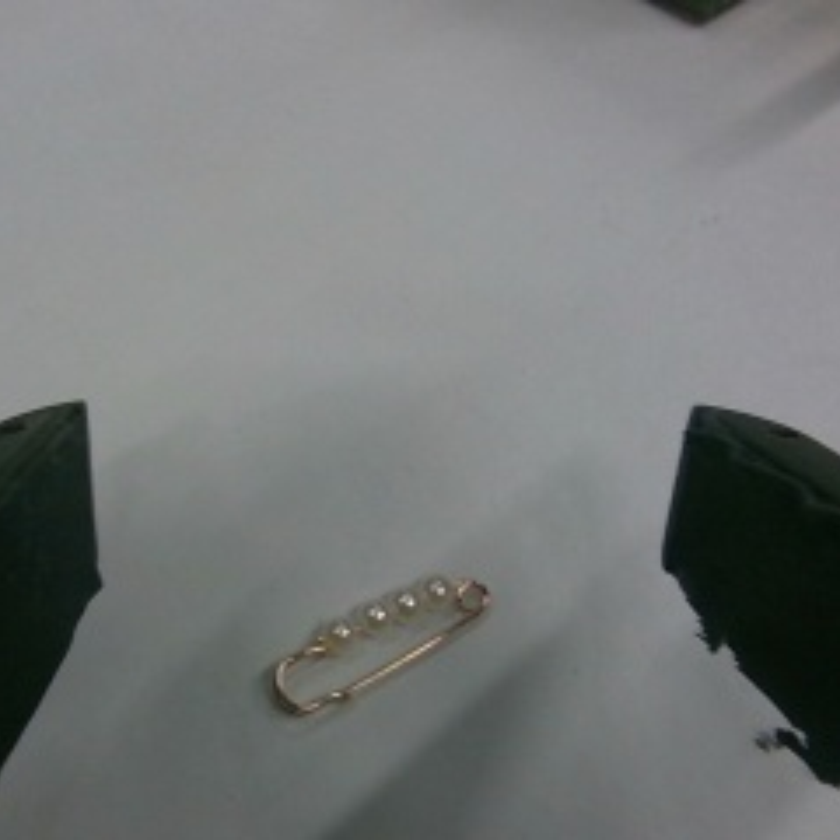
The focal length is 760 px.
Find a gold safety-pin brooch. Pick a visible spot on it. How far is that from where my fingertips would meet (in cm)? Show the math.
Where the fingertips would meet: pixel (376, 470), depth ≈ 11.4 cm
Gold safety-pin brooch: pixel (439, 596), depth ≈ 13.0 cm
Forward = object depth - fingertip depth = 13.0 - 11.4 = 1.6 cm
Right of the fingertips ≈ 1.2 cm
Down from the fingertips ≈ 2.3 cm
Distance = √(forward² + right² + down²) = √(1.6² + 1.2² + 2.3²) = 3.0 cm
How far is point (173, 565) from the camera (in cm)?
13.3
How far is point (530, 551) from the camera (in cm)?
13.4
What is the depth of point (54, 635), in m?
0.085
